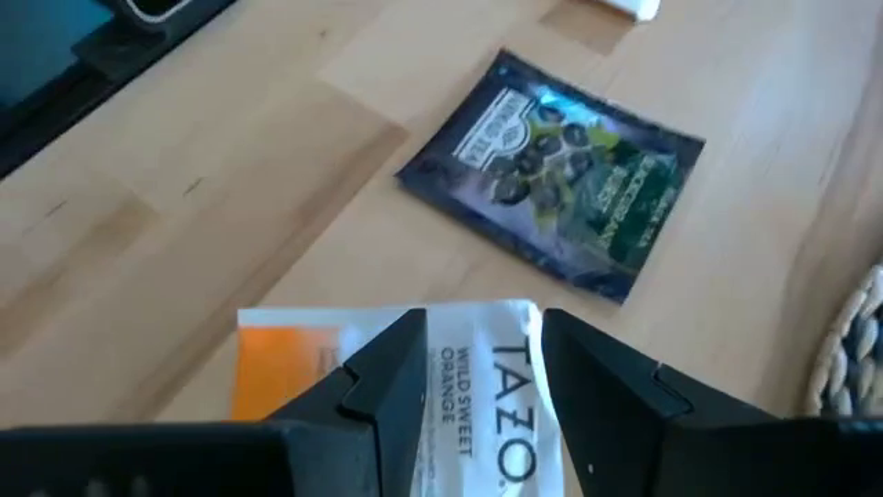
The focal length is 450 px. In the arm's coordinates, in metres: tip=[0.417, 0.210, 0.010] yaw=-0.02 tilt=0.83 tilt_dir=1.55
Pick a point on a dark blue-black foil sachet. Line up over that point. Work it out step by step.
Dark blue-black foil sachet: at (560, 174)
Spot straight below the gripper: (491, 336)
Gap right in the picture ≈ 0.024 m
Gap up in the picture ≈ 0.051 m
Picture right, in the arm's axes = (cos(yaw), sin(yaw)) = (cos(-0.02), sin(-0.02)) = (1.000, -0.020)
Picture up, in the arm's axes = (-sin(yaw), cos(yaw)) = (0.020, 1.000)
Move = gap right * picture right + gap up * picture up = 0.024 * (1.000, -0.020) + 0.051 * (0.020, 1.000) = (0.025, 0.051) m
New position = tip + move = (0.417, 0.210) + (0.025, 0.051) = (0.442, 0.261) m
Length of the move = sqrt(0.025^2 + 0.051^2) = 0.057 m
Lined up before the move (within 0.02 m)? 0.057 >= 0.02, so no
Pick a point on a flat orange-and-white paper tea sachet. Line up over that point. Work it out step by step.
Flat orange-and-white paper tea sachet: at (475, 394)
Spot straight below the gripper: (491, 336)
Gap right in the picture ≈ -0.005 m
Gap up in the picture ≈ -0.014 m
Picture right, in the arm's axes = (cos(yaw), sin(yaw)) = (cos(-0.02), sin(-0.02)) = (1.000, -0.020)
Picture up, in the arm's axes = (-sin(yaw), cos(yaw)) = (0.020, 1.000)
Move = gap right * picture right + gap up * picture up = -0.005 * (1.000, -0.020) + (-0.014) * (0.020, 1.000) = (-0.005, -0.014) m
New position = tip + move = (0.417, 0.210) + (-0.005, -0.014) = (0.412, 0.196) m
Length of the move = sqrt((-0.005)^2 + (-0.014)^2) = 0.015 m
Lined up before the move (within 0.02 m)? 0.015 < 0.02, so yes
